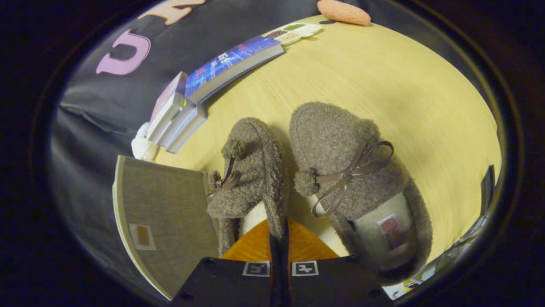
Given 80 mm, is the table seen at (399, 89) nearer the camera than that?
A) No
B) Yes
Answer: A
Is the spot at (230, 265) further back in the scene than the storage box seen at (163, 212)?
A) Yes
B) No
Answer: B
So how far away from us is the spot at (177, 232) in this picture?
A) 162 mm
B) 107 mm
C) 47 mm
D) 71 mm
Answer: A
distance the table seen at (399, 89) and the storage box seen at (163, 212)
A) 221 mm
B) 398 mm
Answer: B
